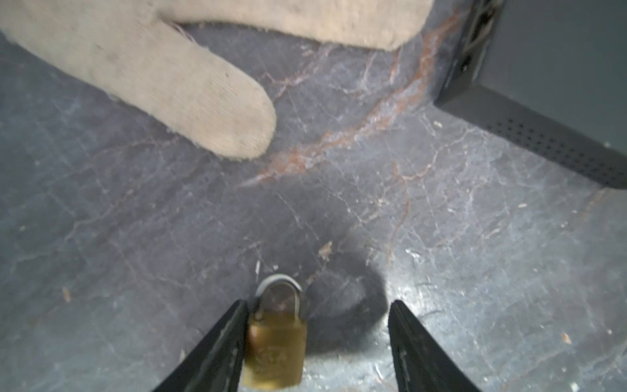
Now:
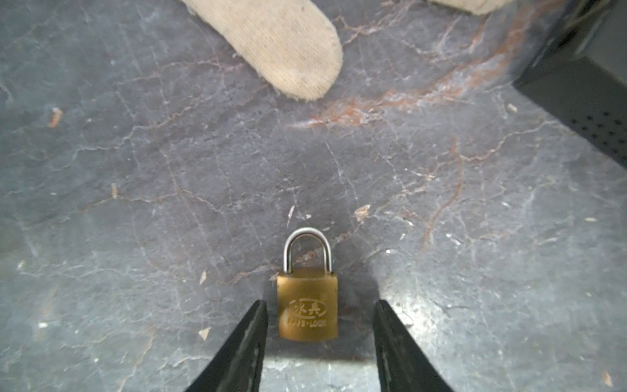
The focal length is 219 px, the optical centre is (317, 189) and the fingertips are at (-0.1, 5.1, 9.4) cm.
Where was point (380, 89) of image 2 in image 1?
[318, 132]
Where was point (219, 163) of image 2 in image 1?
[175, 239]
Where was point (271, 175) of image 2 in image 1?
[230, 237]
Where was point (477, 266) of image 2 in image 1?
[439, 271]
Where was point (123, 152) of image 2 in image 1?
[69, 252]
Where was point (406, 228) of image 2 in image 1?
[369, 254]
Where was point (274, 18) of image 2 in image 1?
[200, 89]
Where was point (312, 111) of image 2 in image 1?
[257, 167]
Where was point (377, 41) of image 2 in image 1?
[305, 90]
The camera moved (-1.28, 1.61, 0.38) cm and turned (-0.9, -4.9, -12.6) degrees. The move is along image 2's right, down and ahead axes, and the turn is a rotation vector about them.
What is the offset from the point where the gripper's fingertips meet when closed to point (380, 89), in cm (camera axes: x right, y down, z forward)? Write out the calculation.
Same point in image 1: (318, 132)
Lens distortion: small
Without the rotation = (318, 132) rotated by (0.9, 4.9, 12.6) degrees = (350, 132)
Disparity in y = 132 - 89 = 43 px
Pixels from centre = 132 - 189 = -57 px
Depth = (focal length * move down - pixels from centre * move ahead) / disparity = (219 * 1.61 - (-57) * 0.38) / 43 = (352.59 - (-21.66)) / 43 = 374.25 / 43 = 8.7 cm
Right of the camera: about 2.5 cm
Down from the camera: about -3.7 cm
Offset = (right, down, depth) - fingertips = (2.5, -3.7, 8.7) - (-0.1, 5.1, 9.4) = (2.6, -8.8, -0.7) cm
Between the fingers? no
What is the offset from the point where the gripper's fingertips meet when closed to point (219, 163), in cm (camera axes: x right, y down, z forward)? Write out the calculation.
Same point in image 1: (175, 239)
Lens distortion: small, but non-square pixels can throw off triangulation
Depth by eye: about 9.6 cm
Right of the camera = (x - centre x) * depth / focal length = (219 - 317) * 9.6 / 219 = -4.3 cm
Down from the camera = (y - centre y) * depth / focal length = (163 - 189) * 9.6 / 219 = -1.1 cm
Offset = (right, down, depth) - fingertips = (-4.3, -1.1, 9.6) - (-0.1, 5.1, 9.4) = (-4.2, -6.2, 0.2) cm
Between the fingers? no
